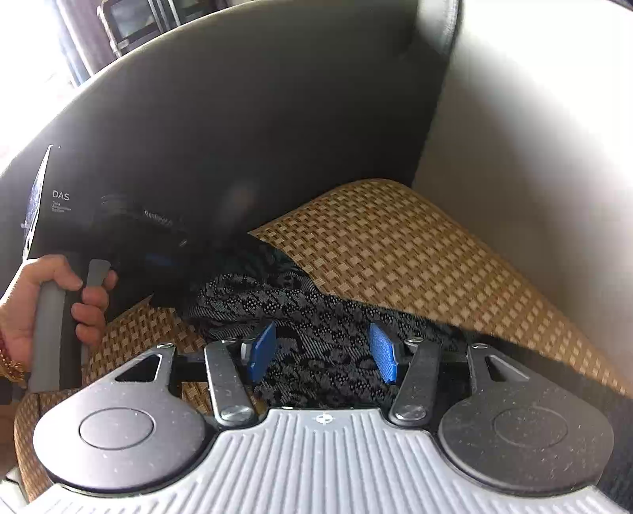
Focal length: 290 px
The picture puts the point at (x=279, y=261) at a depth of 0.31 m.
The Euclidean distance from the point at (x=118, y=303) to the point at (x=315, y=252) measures 0.25 m.
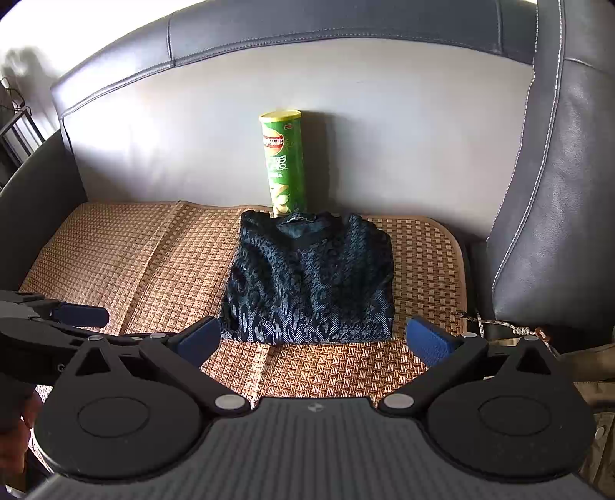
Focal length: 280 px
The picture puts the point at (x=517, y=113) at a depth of 0.33 m.
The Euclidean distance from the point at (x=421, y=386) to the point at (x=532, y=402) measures 0.03 m.
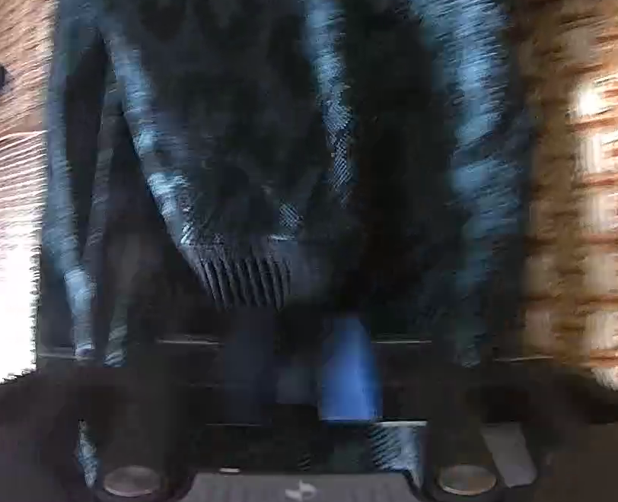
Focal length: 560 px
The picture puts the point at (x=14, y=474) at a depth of 0.06 m.
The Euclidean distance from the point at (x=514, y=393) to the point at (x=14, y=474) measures 0.07 m.
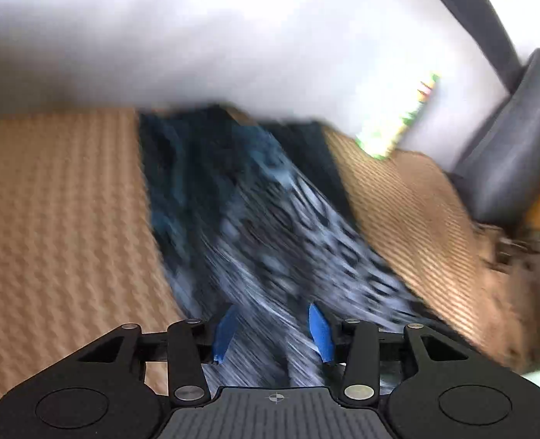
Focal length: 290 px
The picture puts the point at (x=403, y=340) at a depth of 0.08 m.
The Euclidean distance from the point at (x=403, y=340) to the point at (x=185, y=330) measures 0.07 m.
